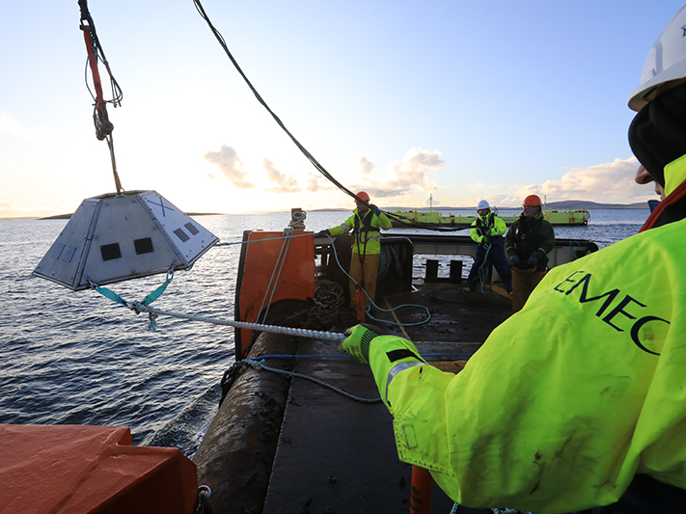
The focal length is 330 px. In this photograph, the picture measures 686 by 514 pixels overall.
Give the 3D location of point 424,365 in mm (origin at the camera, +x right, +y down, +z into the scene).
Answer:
(247, 333, 1031)

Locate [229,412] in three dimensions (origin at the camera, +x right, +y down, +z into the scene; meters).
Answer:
(-1.19, 1.62, 3.41)

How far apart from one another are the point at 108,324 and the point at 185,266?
14.3 metres

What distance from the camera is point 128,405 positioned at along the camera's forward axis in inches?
297

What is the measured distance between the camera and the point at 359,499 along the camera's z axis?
90.2 inches

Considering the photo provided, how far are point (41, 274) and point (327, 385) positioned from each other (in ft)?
9.50

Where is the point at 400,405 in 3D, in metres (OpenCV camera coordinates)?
(0.16, 0.42, 0.93)

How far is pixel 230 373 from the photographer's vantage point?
15.3 feet

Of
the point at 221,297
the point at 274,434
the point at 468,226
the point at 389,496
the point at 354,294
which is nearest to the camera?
the point at 389,496

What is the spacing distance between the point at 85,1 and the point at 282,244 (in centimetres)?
398

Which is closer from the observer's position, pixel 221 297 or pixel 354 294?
pixel 354 294

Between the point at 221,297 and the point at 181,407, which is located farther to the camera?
the point at 221,297

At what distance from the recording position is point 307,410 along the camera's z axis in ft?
10.9

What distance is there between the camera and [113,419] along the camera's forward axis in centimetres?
694

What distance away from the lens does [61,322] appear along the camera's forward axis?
553 inches

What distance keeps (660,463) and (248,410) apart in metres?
3.25

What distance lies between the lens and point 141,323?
14125mm

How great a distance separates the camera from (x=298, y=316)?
223 inches

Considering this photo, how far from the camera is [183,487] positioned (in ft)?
4.41

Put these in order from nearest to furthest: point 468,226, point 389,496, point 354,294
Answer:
point 389,496
point 354,294
point 468,226

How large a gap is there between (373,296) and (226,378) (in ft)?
10.3

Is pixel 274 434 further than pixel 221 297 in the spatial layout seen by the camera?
No

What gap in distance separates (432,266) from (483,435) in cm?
972
